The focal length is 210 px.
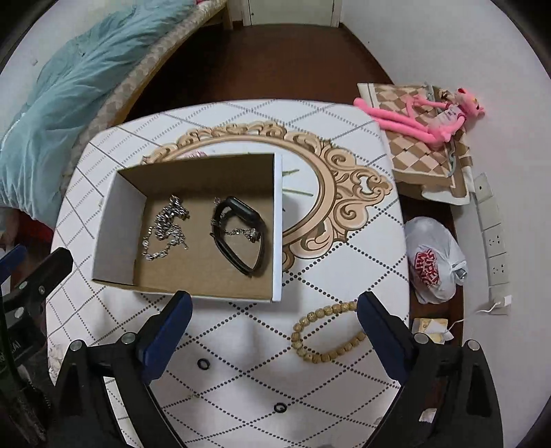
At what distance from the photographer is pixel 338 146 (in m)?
0.25

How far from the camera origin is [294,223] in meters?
0.23

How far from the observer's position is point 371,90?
605 mm

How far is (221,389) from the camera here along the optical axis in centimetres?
17.5

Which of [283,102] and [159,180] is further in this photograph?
[283,102]

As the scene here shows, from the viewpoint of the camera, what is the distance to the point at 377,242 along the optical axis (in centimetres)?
21.5

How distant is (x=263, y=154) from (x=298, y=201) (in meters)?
0.08

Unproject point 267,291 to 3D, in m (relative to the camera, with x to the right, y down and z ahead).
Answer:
(-0.007, 0.056, 0.203)

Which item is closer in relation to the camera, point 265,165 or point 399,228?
point 265,165

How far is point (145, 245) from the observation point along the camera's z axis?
221 millimetres

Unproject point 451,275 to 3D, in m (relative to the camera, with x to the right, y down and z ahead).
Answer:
(0.510, 0.119, 0.445)

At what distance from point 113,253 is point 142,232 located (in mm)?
53

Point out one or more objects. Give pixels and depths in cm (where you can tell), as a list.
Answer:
- bench (241, 389): 17.5 cm
- black watch (241, 234): 22.0 cm
- wooden bead bracelet (325, 333)

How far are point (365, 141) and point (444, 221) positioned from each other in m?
0.66

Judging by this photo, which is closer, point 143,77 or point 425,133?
point 143,77

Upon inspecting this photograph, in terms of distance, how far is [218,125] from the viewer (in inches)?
10.70

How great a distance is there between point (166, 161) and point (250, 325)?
0.586 feet

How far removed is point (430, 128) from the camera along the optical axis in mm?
499
